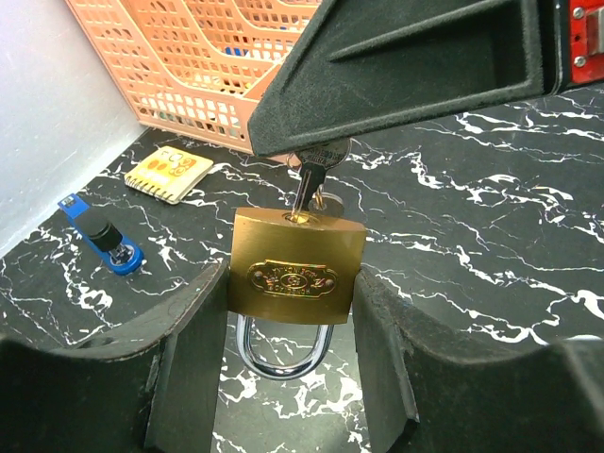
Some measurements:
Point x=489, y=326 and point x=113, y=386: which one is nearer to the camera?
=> point x=113, y=386
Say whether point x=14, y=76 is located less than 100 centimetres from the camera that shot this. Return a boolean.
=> true
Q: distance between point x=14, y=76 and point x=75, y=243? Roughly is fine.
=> about 21 centimetres
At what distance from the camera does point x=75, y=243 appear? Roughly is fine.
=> about 46 centimetres
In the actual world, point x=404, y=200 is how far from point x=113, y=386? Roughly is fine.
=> about 38 centimetres
